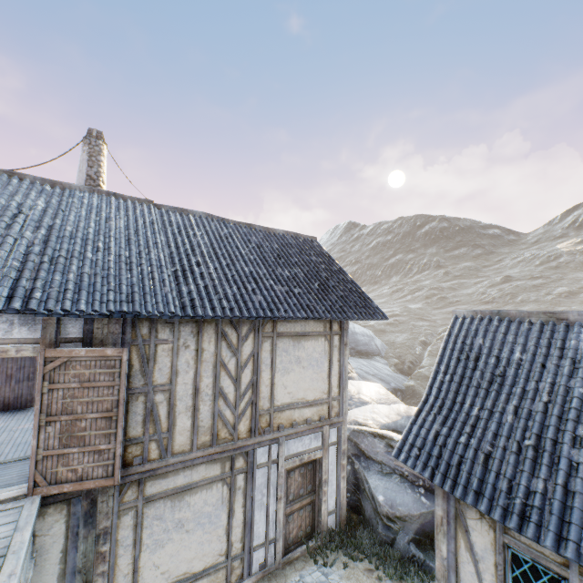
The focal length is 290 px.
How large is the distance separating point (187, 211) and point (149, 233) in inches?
82.8

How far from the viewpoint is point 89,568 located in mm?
4805

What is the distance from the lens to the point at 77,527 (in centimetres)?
473

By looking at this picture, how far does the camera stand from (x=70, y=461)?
4.57 m

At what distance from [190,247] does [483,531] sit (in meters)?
8.03

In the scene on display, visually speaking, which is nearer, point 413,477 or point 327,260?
point 413,477

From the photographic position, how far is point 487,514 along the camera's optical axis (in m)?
4.34

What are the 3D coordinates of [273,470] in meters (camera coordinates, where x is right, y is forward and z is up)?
(-0.42, 6.86, -4.21)

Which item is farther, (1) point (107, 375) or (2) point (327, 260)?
(2) point (327, 260)

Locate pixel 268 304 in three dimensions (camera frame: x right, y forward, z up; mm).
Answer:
(-524, 6578, -298)

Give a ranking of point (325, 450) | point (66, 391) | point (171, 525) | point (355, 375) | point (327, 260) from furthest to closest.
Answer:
point (355, 375), point (327, 260), point (325, 450), point (171, 525), point (66, 391)

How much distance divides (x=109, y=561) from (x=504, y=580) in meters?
6.44

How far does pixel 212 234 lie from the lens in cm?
833

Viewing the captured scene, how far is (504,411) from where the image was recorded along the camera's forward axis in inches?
205

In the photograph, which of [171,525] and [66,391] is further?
[171,525]

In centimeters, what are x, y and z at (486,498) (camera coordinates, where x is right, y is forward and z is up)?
(298, 445, -316)

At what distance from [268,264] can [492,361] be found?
5.70 metres

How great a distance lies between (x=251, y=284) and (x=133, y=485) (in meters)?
4.46

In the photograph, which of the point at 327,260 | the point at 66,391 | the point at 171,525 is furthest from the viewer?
the point at 327,260

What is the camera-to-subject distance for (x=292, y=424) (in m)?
7.16

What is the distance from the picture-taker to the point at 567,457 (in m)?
4.26

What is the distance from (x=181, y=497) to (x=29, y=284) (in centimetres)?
470

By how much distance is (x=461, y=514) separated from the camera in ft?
16.7
